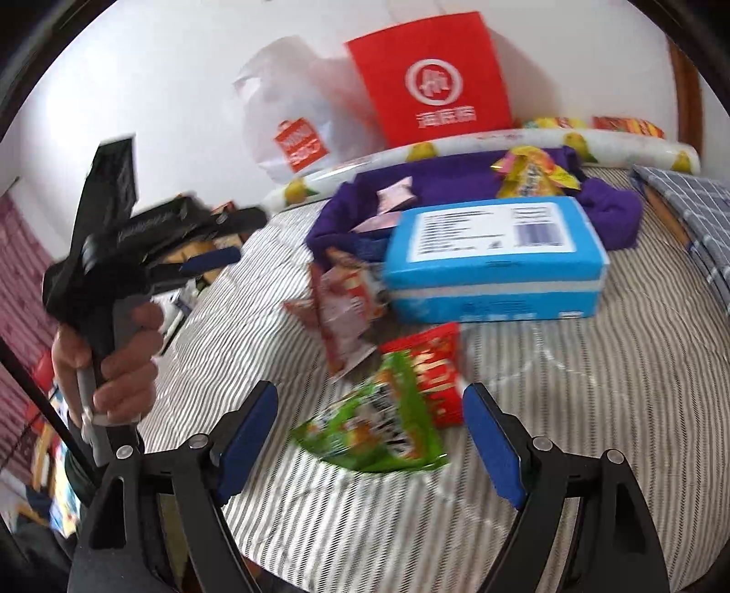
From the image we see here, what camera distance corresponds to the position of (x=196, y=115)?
1.742 feet

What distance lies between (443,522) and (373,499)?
0.146 ft

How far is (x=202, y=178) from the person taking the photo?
28.28 inches

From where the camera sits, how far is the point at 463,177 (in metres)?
0.366

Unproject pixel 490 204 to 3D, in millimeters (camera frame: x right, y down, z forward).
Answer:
(96, -85, 199)

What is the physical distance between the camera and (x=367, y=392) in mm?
143

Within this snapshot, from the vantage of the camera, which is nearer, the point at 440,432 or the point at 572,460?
the point at 572,460

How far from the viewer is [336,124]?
0.408m

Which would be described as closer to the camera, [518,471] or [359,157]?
[518,471]

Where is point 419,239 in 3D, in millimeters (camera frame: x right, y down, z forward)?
(35, -52, 198)

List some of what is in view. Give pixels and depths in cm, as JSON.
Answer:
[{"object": "green packet", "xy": [378, 424], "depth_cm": 13.3}, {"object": "blue box", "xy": [493, 255], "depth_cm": 16.2}, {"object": "red packet", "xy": [429, 365], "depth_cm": 16.6}]

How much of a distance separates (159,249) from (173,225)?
0.027m

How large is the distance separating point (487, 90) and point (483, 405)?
1.499ft

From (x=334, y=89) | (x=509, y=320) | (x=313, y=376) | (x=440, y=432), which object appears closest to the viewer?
(x=440, y=432)

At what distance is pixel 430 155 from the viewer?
0.377 m

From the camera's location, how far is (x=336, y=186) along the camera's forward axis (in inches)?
18.16

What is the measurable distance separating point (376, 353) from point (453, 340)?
62 millimetres

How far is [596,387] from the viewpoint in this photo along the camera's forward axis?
0.131 metres
